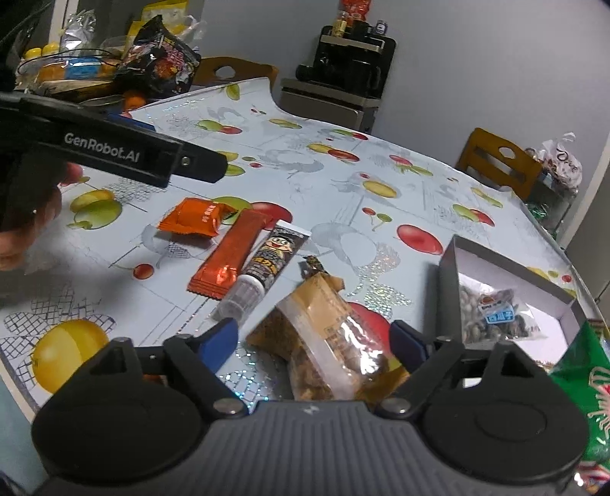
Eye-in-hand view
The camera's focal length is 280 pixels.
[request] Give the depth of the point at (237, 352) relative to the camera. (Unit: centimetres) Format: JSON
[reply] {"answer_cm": 15.7}
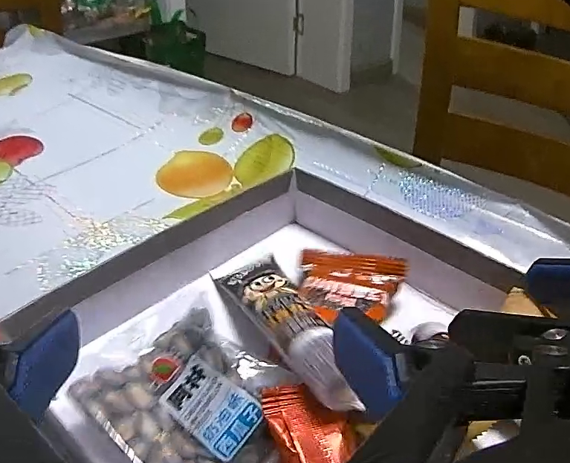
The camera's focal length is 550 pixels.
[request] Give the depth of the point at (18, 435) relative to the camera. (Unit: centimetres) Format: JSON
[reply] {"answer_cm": 6.9}
